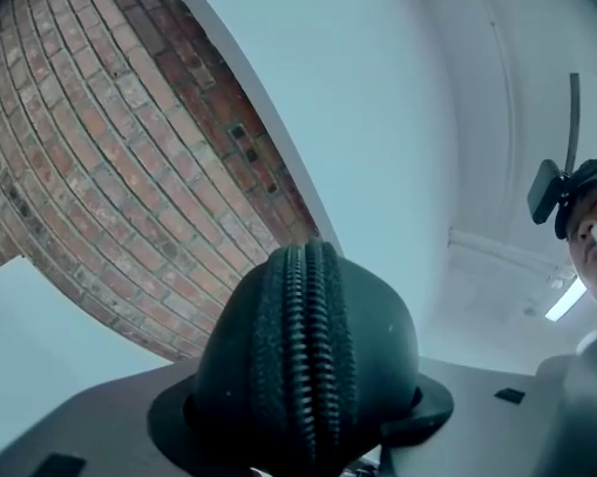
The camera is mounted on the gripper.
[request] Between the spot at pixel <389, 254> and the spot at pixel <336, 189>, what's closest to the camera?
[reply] the spot at pixel <336, 189>
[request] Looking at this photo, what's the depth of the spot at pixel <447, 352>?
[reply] 194.9 centimeters
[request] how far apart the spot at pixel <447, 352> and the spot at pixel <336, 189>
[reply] 327.4 centimeters
